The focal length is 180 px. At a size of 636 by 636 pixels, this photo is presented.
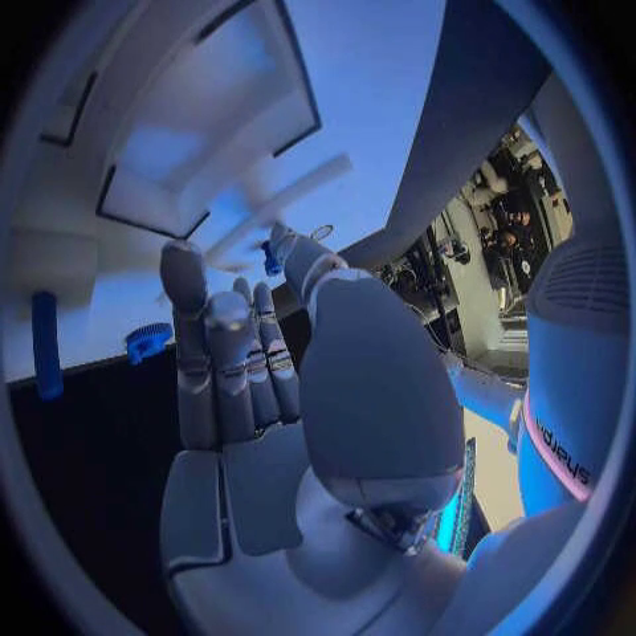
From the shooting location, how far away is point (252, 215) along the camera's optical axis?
0.100 m

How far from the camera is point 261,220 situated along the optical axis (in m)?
0.104

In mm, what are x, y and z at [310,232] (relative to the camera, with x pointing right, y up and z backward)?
(-2, 60, -150)

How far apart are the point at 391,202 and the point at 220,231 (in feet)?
0.557

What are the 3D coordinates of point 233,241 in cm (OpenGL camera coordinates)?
(-5.5, 4.2, -11.1)

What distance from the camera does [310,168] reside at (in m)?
0.087

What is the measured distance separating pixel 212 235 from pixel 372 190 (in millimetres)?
130

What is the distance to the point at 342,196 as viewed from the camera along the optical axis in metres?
0.126

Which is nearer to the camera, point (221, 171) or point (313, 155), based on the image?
point (221, 171)

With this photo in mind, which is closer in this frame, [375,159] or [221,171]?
[221,171]

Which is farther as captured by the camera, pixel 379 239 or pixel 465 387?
pixel 465 387

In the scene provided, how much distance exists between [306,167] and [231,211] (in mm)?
47

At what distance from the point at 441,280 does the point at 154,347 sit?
0.767 m

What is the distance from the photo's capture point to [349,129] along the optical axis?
0.070 m

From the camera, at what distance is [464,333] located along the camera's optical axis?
2.182 m

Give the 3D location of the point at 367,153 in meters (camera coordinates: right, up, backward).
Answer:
(0.034, 0.083, -0.090)

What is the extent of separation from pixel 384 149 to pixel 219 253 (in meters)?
0.128

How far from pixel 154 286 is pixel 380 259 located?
497mm

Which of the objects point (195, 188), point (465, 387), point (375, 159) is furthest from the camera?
point (465, 387)

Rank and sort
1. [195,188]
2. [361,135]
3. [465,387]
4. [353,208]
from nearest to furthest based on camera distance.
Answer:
[195,188] < [361,135] < [353,208] < [465,387]

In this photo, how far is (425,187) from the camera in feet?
0.529

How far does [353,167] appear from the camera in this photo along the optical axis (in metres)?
0.099

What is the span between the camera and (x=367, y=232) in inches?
9.04
